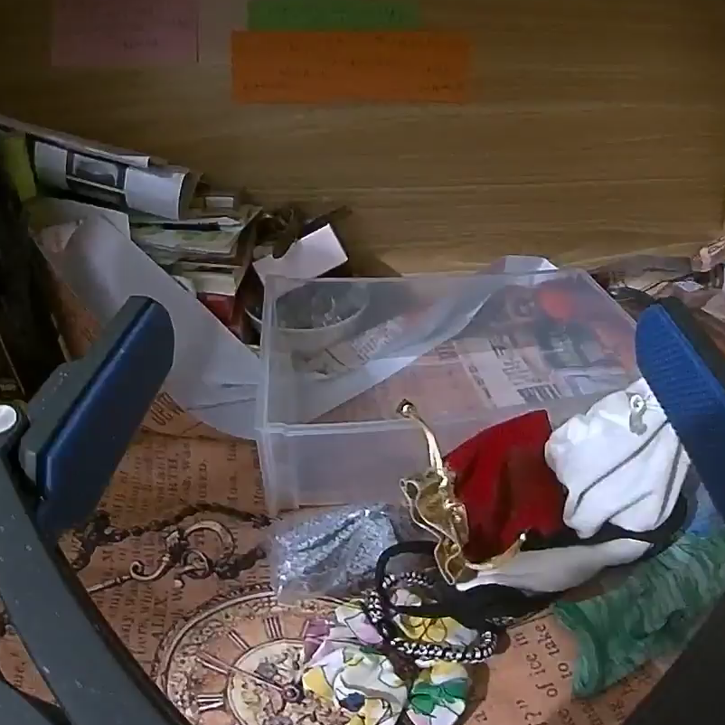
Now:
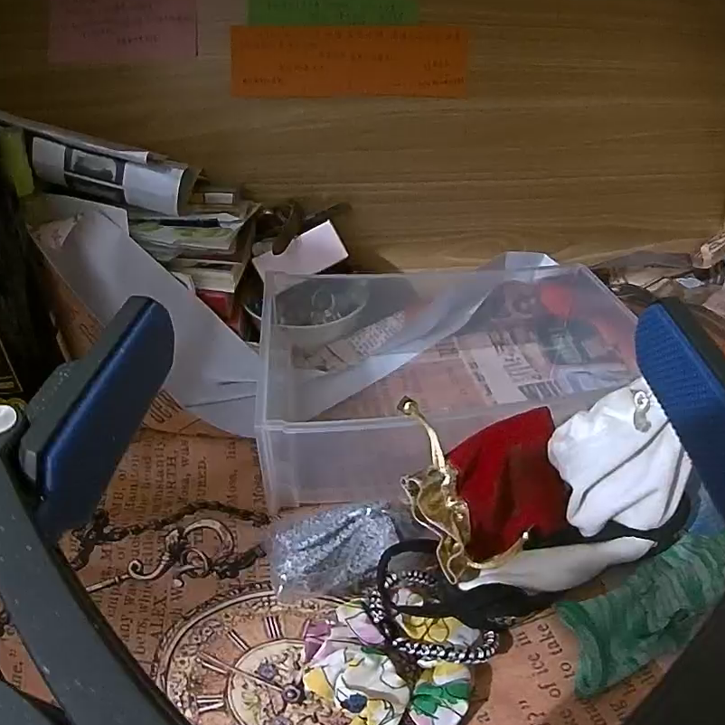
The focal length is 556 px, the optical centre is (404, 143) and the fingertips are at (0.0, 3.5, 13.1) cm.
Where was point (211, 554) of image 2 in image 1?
[211, 555]
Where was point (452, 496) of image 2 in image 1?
[450, 498]
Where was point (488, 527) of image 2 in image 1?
[486, 529]
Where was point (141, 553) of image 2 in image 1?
[142, 554]
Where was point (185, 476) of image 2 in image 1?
[186, 478]
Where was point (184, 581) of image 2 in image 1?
[185, 582]
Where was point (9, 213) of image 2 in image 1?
[11, 217]
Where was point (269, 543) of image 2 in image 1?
[270, 544]
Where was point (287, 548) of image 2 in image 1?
[287, 549]
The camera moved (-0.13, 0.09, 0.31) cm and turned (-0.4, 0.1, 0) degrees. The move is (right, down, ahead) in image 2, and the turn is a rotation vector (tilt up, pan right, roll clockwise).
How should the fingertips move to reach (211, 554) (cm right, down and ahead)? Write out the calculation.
Same point in image 1: (211, 555)
Lens distortion: too large to triangulate
Depth ≈ 22.2 cm
Right of the camera ≈ -10.3 cm
Down from the camera ≈ 21.9 cm
From the fingertips = (right, down, depth) - fingertips = (-10.3, 21.9, 22.2) - (0.0, 3.5, 13.1) = (-10.3, 18.4, 9.1) cm
Between the fingers? no
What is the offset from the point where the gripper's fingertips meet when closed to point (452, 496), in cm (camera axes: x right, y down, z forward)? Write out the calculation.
Same point in image 1: (450, 498)
Lens distortion: too large to triangulate
Depth ≈ 22.0 cm
Right of the camera ≈ 2.3 cm
Down from the camera ≈ 16.5 cm
From the fingertips = (right, down, depth) - fingertips = (2.3, 16.5, 22.0) - (0.0, 3.5, 13.1) = (2.3, 13.0, 8.9) cm
Between the fingers? no
